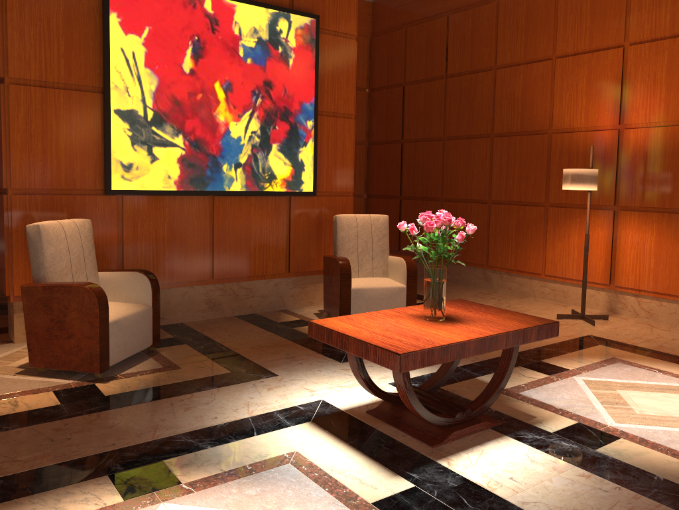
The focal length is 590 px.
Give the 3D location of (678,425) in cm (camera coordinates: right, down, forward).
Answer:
(182, 104, 315)

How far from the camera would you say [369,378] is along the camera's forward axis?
3.09 m

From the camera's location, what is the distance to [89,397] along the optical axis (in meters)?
3.39

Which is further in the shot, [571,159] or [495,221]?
[495,221]

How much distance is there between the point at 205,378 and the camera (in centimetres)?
375

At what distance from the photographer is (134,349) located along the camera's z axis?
4.03m

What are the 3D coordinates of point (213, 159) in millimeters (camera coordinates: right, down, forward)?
(-1102, -629, 5155)

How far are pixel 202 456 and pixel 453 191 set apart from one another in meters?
5.58

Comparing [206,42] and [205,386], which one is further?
[206,42]

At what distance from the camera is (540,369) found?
4084 mm

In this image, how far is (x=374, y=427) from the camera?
305cm

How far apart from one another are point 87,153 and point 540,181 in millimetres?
4659

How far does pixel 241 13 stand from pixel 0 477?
4060 mm

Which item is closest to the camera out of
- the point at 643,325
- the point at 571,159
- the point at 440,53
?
the point at 643,325

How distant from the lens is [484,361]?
4.24 metres

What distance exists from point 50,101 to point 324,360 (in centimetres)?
281

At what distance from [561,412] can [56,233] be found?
11.0 ft

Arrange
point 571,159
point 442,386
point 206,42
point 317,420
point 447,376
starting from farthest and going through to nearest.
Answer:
point 571,159 > point 206,42 > point 442,386 > point 447,376 > point 317,420

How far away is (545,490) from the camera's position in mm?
2454

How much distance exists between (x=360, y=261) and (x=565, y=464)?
3.09 metres

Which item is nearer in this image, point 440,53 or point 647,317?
point 647,317

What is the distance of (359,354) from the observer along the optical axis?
275cm

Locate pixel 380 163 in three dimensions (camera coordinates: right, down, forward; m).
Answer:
(0.62, -1.02, 8.78)
